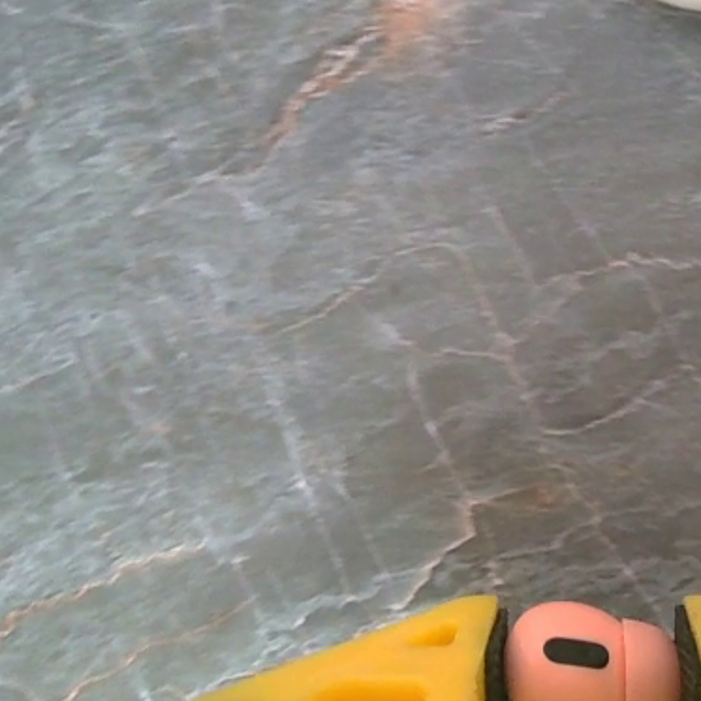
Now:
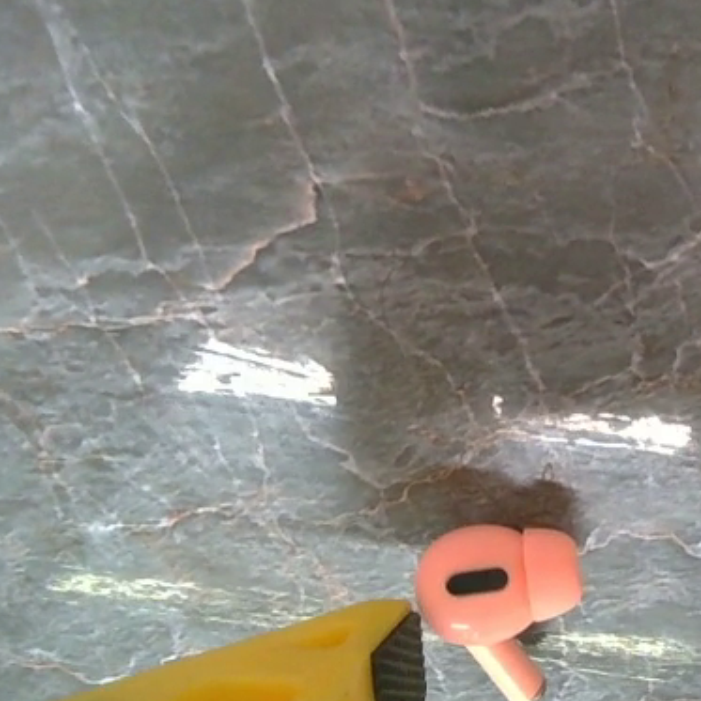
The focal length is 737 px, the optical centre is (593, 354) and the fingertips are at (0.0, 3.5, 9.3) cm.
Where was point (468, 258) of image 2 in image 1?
[598, 542]
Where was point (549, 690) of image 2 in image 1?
out of view
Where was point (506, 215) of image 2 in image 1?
[621, 500]
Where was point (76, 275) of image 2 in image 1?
[296, 616]
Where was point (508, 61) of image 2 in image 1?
[601, 383]
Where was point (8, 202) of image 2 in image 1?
[251, 565]
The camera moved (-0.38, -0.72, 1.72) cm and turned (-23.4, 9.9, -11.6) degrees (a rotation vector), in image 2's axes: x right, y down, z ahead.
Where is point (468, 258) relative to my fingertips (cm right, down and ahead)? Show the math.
Same point in image 1: (598, 542)
Lens distortion: small
Corrected for the turn = (598, 542) rotated by (23.4, -9.9, 11.6) degrees = (462, 222)
Shift in y = 222 - 258 = -36 px
Pixels from centre = 222 - 354 = -132 px
Depth = (focal length × move down - pixels from centre × move ahead) / shift = (737 × (-0.72) - (-132) × 1.72) / (-36) = (-530.64 - (-227.04)) / (-36) = -303.6 / (-36) = 8.4 cm
Right of the camera = (x - centre x) × depth / focal length = (468 - 593) × 8.4 / 737 = -1.4 cm
Down from the camera = (y - centre y) × depth / focal length = (258 - 354) × 8.4 / 737 = -1.1 cm
Offset = (right, down, depth) - fingertips = (-1.4, -1.1, 8.4) - (0.0, 3.5, 9.3) = (-1.4, -4.6, -0.9) cm
Between the fingers? no
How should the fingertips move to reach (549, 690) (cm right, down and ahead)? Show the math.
Same point in image 1: out of view, so can't triangulate
Depth ≈ 11.8 cm
Right of the camera = (x - centre x) × depth / focal length = (549 - 593) × 11.8 / 737 = -0.7 cm
Down from the camera = (y - centre y) × depth / focal length = (690 - 354) × 11.8 / 737 = 5.4 cm
Offset = (right, down, depth) - fingertips = (-0.7, 5.4, 11.8) - (0.0, 3.5, 9.3) = (-0.7, 1.9, 2.5) cm
Between the fingers? no
